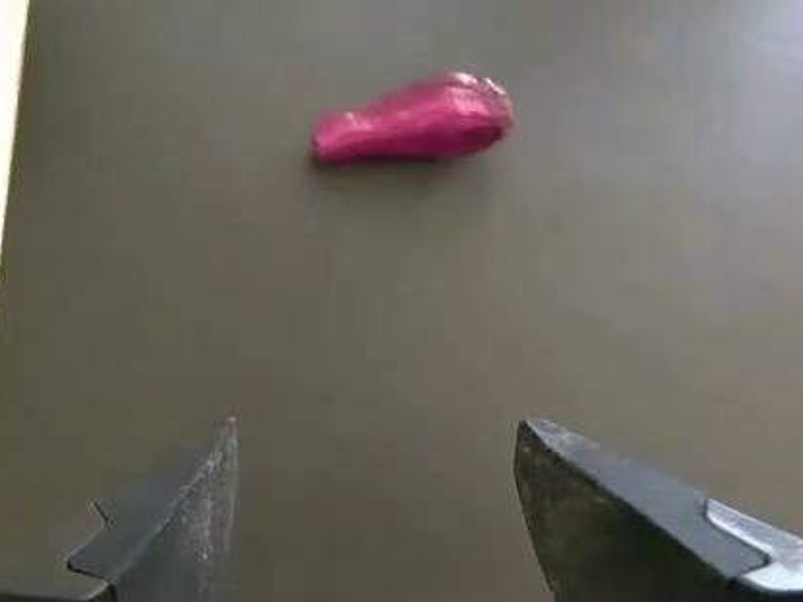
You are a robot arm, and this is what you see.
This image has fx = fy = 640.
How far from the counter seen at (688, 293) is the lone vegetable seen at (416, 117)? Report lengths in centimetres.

~10.6 centimeters

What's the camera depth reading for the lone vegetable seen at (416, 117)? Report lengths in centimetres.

~19.0 centimeters

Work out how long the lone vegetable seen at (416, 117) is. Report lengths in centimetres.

~6.1 centimeters

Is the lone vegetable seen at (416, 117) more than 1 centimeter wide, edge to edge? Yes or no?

yes

